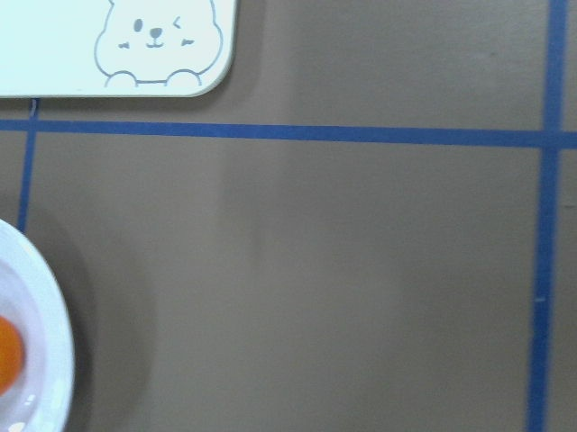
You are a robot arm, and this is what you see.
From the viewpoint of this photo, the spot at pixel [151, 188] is 31.1 centimeters away.
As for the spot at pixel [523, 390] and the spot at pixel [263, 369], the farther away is the spot at pixel [263, 369].
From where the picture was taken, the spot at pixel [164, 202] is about 30.6 centimeters away.
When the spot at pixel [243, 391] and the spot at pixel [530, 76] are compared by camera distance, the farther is the spot at pixel [243, 391].
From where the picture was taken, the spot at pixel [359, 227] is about 25.8 centimeters away.
